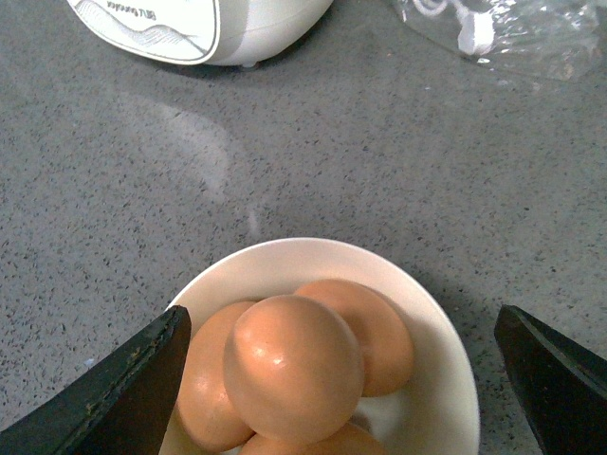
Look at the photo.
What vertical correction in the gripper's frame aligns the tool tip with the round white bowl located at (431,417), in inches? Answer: In the gripper frame, the vertical correction needed to align with the round white bowl located at (431,417) is 2.4 inches down.
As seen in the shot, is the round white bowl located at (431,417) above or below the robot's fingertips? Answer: The round white bowl located at (431,417) appears below the robot's fingertips in the shot.
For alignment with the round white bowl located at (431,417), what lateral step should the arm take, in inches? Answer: 1.5 inches right to line up with the round white bowl located at (431,417).
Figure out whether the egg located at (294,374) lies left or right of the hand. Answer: The answer is left.
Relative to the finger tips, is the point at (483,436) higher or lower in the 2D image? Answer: In the 2D image, the point at (483,436) appears lower than the finger tips.
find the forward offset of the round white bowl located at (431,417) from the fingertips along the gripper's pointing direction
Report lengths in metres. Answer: 0.011 metres or so.
